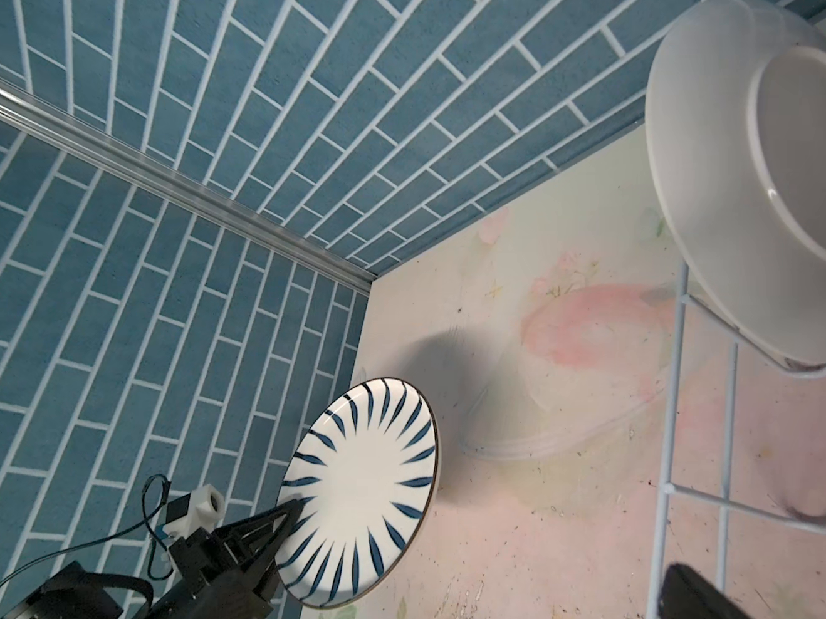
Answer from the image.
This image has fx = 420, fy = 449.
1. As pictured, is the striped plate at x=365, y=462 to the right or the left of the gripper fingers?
left
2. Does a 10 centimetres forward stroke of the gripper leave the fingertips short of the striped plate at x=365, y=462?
yes
